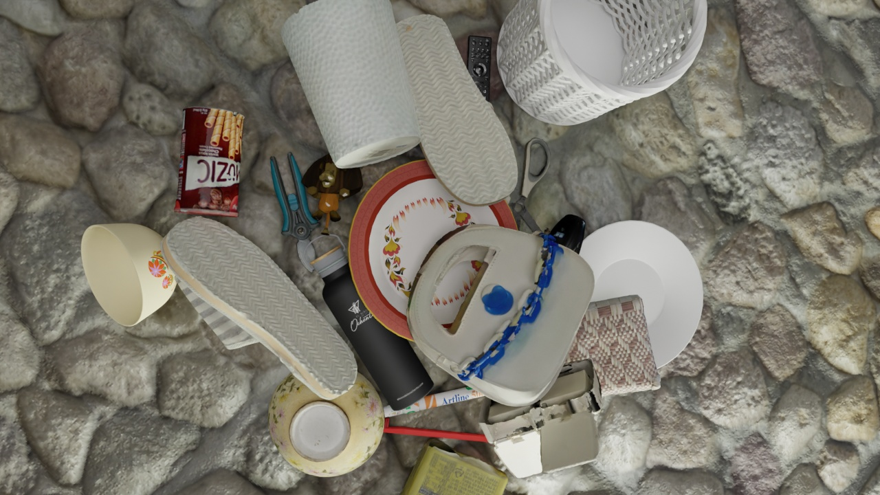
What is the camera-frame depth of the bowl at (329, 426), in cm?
76.3
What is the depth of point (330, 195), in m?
0.733
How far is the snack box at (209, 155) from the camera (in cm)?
73.8
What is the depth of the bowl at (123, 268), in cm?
72.2
